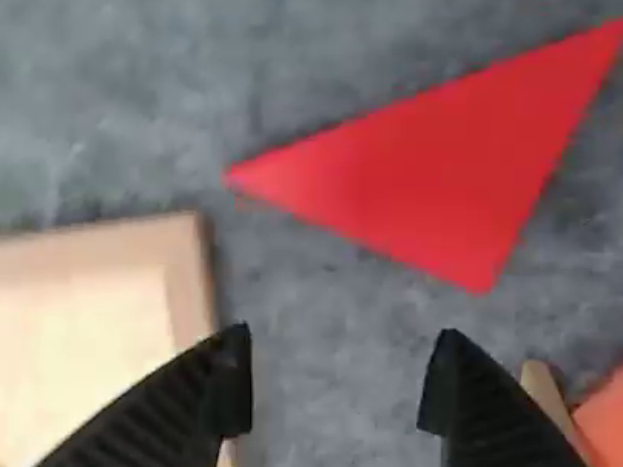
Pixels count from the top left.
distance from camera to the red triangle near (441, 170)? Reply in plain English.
Estimated at 16.4 centimetres.

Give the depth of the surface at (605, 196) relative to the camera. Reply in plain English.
Around 16.7 centimetres.

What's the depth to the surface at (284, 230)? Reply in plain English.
It's 17.3 centimetres away.

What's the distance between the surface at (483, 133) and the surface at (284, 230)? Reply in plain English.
Looks like 5.2 centimetres.

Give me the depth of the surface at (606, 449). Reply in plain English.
16.9 centimetres, roughly.

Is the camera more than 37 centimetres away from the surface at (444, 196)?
No

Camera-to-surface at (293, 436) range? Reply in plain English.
18.1 centimetres or so.

